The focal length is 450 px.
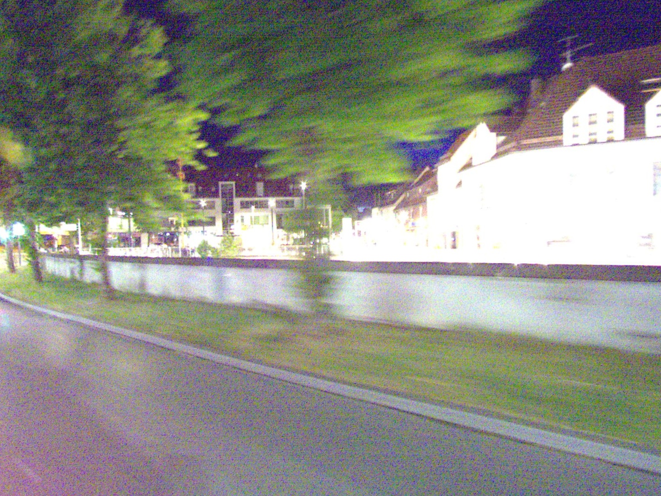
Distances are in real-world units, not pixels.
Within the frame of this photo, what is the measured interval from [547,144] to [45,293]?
94.3ft

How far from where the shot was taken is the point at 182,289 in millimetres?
11116

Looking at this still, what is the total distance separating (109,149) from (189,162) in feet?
7.00

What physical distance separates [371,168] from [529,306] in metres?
2.72

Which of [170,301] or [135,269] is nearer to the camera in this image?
[170,301]

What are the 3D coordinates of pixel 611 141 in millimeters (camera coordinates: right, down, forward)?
(16518, -6153, 28747)

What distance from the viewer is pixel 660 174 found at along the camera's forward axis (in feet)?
89.8

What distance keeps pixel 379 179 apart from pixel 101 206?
21.9 feet

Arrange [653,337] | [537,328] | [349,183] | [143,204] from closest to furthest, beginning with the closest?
1. [653,337]
2. [537,328]
3. [349,183]
4. [143,204]

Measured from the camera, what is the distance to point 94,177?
11247 millimetres

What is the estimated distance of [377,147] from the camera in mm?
7543

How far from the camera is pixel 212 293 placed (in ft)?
33.9

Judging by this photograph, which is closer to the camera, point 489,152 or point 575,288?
point 575,288

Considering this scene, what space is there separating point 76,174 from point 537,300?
10039mm

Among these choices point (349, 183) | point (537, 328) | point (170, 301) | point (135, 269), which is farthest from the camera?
point (135, 269)

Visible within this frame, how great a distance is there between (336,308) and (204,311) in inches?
163

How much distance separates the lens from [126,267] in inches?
523

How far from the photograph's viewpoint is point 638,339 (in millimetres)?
5536

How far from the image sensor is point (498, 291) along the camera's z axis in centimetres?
639

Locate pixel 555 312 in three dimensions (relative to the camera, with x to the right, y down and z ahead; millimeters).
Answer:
(2779, 774, 5990)

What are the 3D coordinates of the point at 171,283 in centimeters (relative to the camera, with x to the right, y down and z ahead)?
(-415, 90, 1147)

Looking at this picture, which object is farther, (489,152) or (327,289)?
(489,152)

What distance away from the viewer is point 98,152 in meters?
10.7
